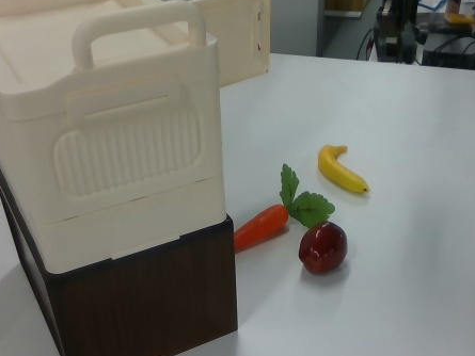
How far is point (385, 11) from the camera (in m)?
1.034
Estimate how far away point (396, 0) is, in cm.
103.5
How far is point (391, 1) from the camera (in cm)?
103.5
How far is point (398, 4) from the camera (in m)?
1.051
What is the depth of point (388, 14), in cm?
103.0
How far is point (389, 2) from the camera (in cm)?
103.6
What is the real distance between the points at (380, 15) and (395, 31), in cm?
4.6
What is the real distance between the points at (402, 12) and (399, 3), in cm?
1.5
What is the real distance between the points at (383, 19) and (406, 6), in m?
0.066
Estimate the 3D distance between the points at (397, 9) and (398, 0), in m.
0.013
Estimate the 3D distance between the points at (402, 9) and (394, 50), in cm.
7.4
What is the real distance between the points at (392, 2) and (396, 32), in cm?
5.3
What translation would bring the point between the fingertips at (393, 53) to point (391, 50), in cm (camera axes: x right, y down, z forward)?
-0.7, -0.1, -1.5
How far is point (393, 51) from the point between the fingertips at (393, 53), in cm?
1.9
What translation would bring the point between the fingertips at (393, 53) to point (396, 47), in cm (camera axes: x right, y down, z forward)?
0.1, -0.6, -1.8
